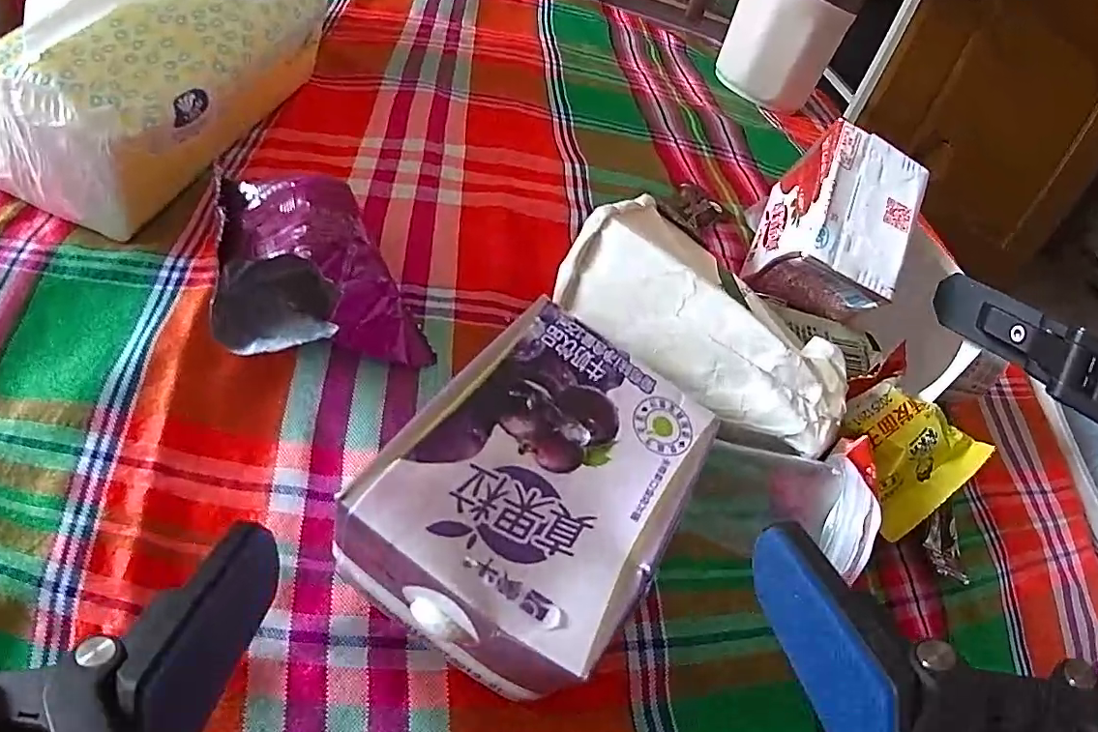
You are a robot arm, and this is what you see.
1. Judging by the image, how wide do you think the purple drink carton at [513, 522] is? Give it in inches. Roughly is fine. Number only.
2
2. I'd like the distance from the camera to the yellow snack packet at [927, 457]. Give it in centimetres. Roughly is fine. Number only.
15
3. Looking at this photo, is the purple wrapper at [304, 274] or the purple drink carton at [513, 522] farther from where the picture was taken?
purple wrapper
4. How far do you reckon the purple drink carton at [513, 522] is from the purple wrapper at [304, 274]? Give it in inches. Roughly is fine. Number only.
3
